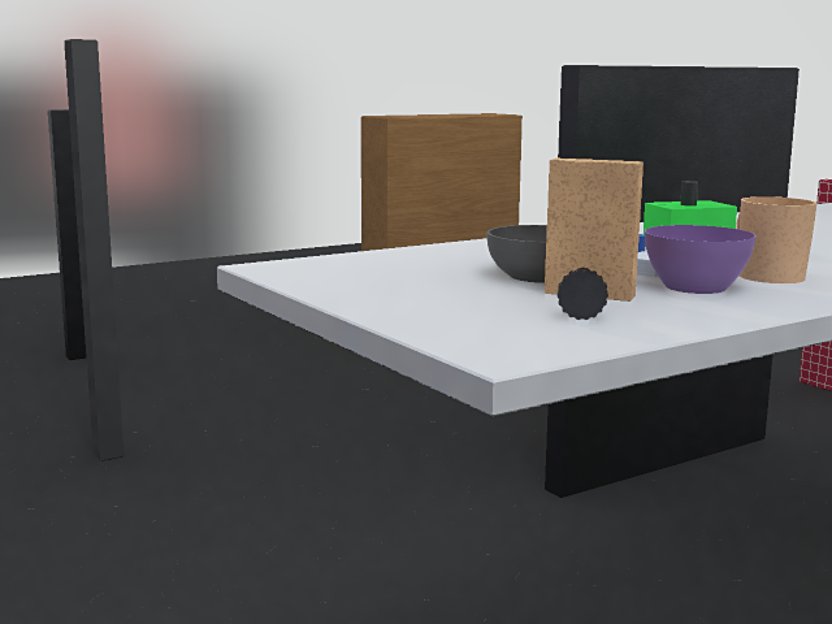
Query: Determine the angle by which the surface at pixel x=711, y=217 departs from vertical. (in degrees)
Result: 0
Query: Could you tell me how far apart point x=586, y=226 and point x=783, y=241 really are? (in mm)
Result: 246
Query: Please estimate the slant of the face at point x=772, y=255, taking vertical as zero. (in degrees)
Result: 4
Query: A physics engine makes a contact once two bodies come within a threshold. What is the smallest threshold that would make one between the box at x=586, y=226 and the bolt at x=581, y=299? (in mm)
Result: 5
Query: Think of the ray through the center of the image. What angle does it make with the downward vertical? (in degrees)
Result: 77
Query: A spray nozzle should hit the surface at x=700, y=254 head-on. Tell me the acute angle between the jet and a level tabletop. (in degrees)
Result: 11
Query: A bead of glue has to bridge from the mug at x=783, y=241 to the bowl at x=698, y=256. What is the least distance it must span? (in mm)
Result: 23
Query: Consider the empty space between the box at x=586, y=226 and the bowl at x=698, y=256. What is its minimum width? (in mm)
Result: 35
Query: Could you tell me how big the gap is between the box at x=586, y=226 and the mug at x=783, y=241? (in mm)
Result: 174
